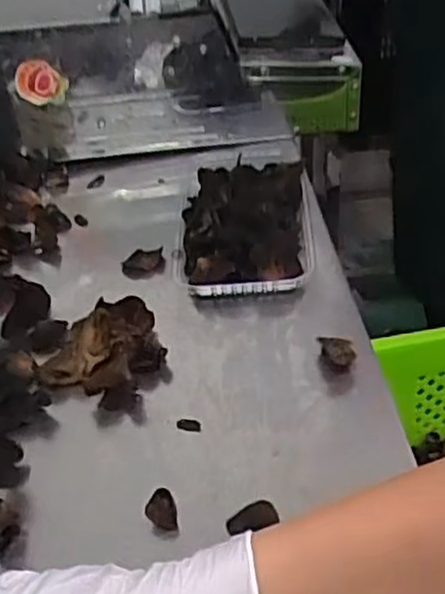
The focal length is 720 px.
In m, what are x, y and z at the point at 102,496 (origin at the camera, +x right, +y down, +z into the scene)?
(-0.085, 0.142, 0.511)

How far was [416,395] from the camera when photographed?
2.443ft

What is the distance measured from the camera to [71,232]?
0.774 metres

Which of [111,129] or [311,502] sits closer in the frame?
[311,502]

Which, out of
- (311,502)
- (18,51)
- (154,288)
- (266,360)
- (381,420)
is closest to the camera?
(311,502)

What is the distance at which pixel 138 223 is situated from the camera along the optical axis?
786 millimetres

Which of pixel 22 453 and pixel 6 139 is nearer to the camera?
pixel 22 453

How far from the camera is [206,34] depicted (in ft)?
2.697

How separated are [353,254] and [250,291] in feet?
4.455

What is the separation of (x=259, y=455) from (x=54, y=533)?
15.0cm

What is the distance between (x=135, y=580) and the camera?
36.2cm

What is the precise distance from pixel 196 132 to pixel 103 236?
0.185 metres

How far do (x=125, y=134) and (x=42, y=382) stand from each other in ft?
1.228

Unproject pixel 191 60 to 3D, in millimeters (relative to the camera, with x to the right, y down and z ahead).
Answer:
(-33, -261, 809)

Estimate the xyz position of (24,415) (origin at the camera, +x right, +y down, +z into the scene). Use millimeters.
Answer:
(-151, 91, 557)

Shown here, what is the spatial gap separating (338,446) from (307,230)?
261 mm

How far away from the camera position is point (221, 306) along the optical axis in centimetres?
64.4

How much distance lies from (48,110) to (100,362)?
37.2cm

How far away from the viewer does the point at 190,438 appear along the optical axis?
53.5 centimetres

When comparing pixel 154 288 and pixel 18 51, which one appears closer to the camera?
pixel 154 288

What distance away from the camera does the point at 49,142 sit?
85.5cm

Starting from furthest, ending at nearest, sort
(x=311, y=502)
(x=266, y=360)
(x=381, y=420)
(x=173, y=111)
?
(x=173, y=111), (x=266, y=360), (x=381, y=420), (x=311, y=502)

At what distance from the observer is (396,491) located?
0.368 m
